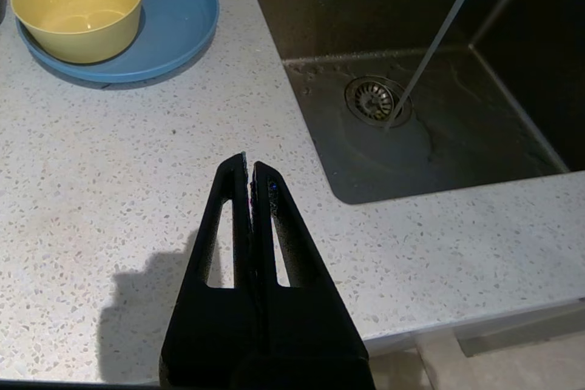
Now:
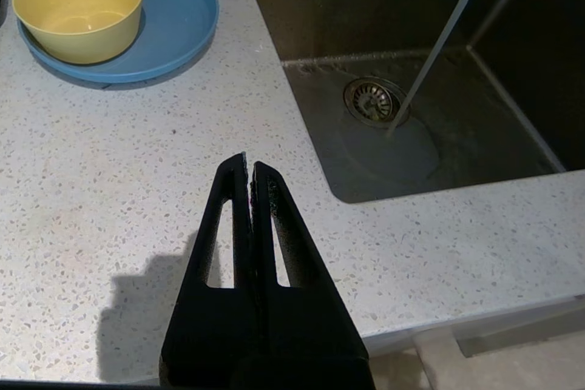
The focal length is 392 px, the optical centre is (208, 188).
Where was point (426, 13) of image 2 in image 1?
[428, 11]
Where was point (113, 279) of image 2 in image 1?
[113, 281]
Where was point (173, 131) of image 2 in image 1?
[173, 131]
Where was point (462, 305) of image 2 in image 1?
[465, 307]
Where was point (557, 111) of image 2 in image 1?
[560, 110]
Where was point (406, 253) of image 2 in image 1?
[408, 254]
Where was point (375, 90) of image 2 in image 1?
[377, 88]
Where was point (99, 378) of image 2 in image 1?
[98, 380]
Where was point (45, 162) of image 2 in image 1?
[44, 162]
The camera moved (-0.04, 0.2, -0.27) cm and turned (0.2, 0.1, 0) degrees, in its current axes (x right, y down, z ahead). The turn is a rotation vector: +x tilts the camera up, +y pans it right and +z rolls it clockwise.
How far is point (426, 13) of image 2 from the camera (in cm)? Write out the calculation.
In image 1: (428, 11)
Lens distortion: small
With the camera's turn undone = (428, 11) rotated by (-0.2, -0.1, 0) degrees = (427, 13)
Parallax in x = 427 - 426 = 1 px, too small to triangulate
Estimated depth ≈ 65.8 cm
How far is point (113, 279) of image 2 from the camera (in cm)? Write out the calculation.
In image 1: (113, 281)
Lens distortion: small
With the camera's turn undone = (113, 281) rotated by (-0.2, -0.1, 0) degrees = (112, 282)
Parallax in y = 282 - 279 = 3 px, too small to triangulate
Estimated depth ≈ 27.5 cm
